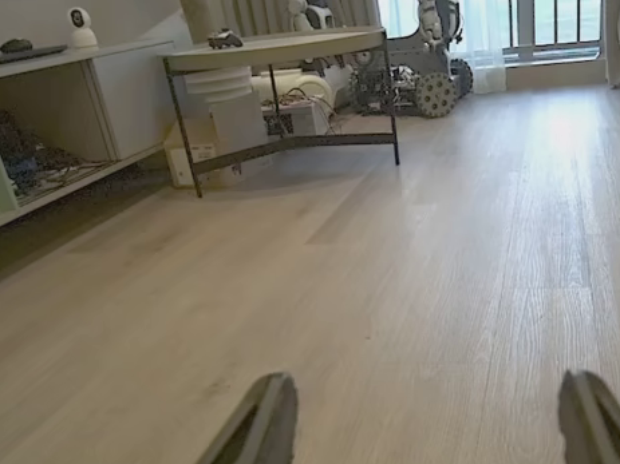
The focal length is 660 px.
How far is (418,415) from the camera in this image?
993 mm

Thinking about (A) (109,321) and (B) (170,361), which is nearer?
(B) (170,361)

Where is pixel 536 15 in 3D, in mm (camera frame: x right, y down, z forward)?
(1323, -1272, 3822)

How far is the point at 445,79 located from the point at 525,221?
1829 mm

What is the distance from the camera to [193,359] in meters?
1.31

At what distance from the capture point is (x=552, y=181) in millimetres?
1997

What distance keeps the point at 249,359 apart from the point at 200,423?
0.665 ft

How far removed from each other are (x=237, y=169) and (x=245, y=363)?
5.256 feet

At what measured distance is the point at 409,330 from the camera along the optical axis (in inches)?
49.51

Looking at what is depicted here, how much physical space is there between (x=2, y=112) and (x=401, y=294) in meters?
1.69

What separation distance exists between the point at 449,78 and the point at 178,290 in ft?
7.30

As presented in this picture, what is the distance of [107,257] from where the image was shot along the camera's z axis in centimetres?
200.9

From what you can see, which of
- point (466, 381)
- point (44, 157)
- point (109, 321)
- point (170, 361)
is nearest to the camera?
point (466, 381)

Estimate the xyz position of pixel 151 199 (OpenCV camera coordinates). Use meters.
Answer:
(-0.572, -0.111, 2.598)

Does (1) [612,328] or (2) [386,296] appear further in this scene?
(2) [386,296]

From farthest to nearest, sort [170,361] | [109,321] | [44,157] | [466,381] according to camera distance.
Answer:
1. [44,157]
2. [109,321]
3. [170,361]
4. [466,381]

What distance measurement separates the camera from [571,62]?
3582mm

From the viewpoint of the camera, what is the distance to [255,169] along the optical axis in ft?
8.99

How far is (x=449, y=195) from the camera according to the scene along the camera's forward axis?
2.04m

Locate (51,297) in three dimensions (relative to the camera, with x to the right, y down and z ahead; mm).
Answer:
(-639, 171, 1782)

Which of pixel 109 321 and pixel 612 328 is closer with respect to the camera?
pixel 612 328

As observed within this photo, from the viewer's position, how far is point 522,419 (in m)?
0.93

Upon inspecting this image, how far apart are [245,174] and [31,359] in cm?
138.2
